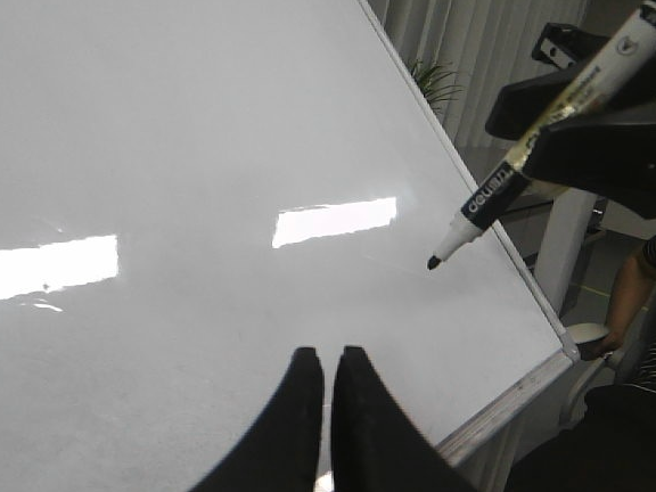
> From the camera, how far is point column 399, row 260 in centimeters? Roughly is fine. Use a full sentence.
The distance from the camera to point column 399, row 260 is 47 centimetres.
> From the camera, how far is point column 194, row 290 in centimeters? Roughly is fine. Use a full sentence.
The distance from the camera to point column 194, row 290 is 33 centimetres.
> From the camera, how far is point column 321, row 418 in centimeters? Roughly is fine. Use a full sentence.
The distance from the camera to point column 321, row 418 is 9 centimetres.
> From the camera, how far is point column 575, row 470 in centimeters? Roughly is fine. Use a full sentence.
The distance from the camera to point column 575, row 470 is 95 centimetres.
> From the camera, how far is point column 189, row 301 in centimeters? Roughly is fine. Use a full sentence.
The distance from the camera to point column 189, row 301 is 32 centimetres.
> From the camera, how far is point column 288, row 400 in centimeters? Roughly is fine. Use a full sentence.
The distance from the camera to point column 288, row 400 is 9 centimetres.
> Give me the depth of point column 47, row 70. (in centimeters) Roughly is fine. Use a full sentence.
The camera is separated from point column 47, row 70 by 33 centimetres.
